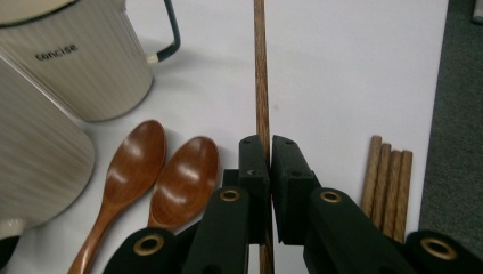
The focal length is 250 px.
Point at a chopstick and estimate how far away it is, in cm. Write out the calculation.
Pixel: (384, 200)
Opposite edges: (364, 186), (408, 190)
Size in the image = sqrt((408 - 364)**2 + (190 - 186)**2) = 44 px
True size ~ 2.7 cm
Distance = focal length * true size / size in the image = 250 * 2.7 / 44 = 15.3 cm
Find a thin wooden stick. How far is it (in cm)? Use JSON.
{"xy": [376, 139], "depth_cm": 18.2}
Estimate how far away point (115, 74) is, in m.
0.19
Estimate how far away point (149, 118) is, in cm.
21.9
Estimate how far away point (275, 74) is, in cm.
23.4
